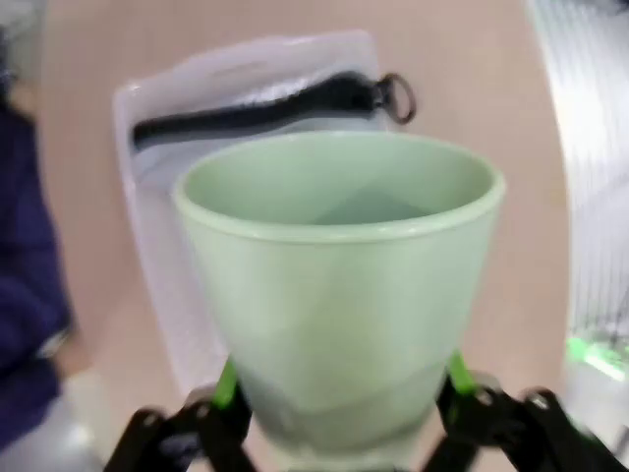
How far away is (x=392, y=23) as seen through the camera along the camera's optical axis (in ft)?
1.04

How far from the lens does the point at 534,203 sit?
34.0 centimetres

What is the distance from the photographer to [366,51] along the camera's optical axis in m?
0.32

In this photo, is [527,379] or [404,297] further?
[527,379]

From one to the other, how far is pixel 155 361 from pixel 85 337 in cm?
10.6

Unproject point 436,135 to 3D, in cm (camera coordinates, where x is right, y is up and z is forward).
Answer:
(12.3, 10.7, 33.4)

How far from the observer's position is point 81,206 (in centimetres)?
35.6

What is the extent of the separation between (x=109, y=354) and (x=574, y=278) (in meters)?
0.70

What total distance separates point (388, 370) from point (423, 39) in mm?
351

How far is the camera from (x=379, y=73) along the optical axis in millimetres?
326

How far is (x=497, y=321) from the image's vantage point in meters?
0.36

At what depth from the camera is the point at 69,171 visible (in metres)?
0.35

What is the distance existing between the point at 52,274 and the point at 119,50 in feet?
0.94

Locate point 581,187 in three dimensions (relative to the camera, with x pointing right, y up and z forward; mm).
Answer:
(424, 86, 451)

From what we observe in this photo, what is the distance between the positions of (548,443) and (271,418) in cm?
8.3

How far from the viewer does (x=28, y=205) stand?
34.4cm

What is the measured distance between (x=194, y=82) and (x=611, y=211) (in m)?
0.64

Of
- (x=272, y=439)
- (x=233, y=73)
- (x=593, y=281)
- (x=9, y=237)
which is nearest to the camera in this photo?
(x=272, y=439)

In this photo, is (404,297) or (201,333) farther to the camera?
(201,333)

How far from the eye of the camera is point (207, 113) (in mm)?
247

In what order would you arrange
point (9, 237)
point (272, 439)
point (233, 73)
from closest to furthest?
point (272, 439) → point (233, 73) → point (9, 237)

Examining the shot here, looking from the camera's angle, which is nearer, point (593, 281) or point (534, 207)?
point (534, 207)

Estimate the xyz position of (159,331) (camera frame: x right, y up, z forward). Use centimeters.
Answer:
(-17.7, -10.3, 37.1)
